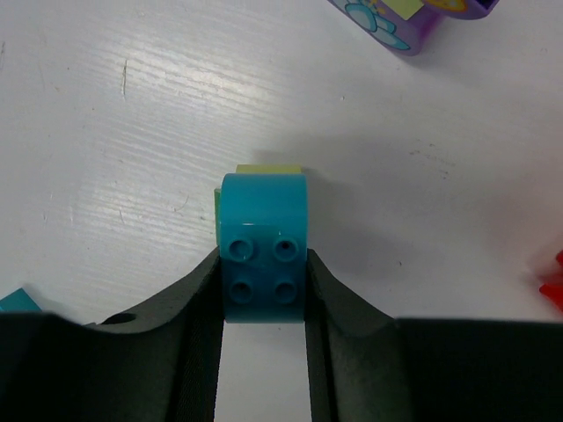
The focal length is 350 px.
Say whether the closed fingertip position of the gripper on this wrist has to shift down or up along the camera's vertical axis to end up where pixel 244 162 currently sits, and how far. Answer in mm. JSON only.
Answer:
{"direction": "up", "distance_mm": 46}

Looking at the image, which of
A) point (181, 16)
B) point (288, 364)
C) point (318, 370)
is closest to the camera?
point (318, 370)

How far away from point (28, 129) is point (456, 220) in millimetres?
247

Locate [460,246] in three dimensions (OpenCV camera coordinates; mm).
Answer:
(106, 20, 201)

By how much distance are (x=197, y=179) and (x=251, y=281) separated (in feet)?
0.296

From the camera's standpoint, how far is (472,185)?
193 mm

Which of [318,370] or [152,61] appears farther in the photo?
[152,61]

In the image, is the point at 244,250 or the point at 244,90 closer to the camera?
the point at 244,250

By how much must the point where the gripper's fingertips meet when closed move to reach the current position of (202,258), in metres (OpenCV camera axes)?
(-0.040, 0.009, 0.055)

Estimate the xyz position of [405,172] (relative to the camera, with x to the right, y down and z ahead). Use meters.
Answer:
(0.070, -0.023, 0.192)

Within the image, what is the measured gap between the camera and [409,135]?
18.7cm

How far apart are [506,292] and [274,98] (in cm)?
18.0

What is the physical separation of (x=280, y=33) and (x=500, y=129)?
0.130 meters

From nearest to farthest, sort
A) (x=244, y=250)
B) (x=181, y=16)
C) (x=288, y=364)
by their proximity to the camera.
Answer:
(x=244, y=250) < (x=181, y=16) < (x=288, y=364)

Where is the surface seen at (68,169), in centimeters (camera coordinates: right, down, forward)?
(-12.0, -2.5, 19.3)

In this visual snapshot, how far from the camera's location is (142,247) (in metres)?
0.204

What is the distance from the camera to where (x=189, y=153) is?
0.191 meters

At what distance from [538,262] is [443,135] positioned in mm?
98

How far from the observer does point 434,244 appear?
0.201 meters

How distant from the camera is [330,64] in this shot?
180 mm

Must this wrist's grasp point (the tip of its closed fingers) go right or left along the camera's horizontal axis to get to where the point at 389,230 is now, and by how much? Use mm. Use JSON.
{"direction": "right", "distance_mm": 69}

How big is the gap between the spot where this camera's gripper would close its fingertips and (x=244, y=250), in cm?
2.9

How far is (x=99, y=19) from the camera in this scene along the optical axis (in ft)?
0.576

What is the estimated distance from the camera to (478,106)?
0.183m

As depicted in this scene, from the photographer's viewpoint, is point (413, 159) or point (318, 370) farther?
point (413, 159)

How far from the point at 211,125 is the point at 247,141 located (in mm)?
21

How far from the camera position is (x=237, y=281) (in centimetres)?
12.2
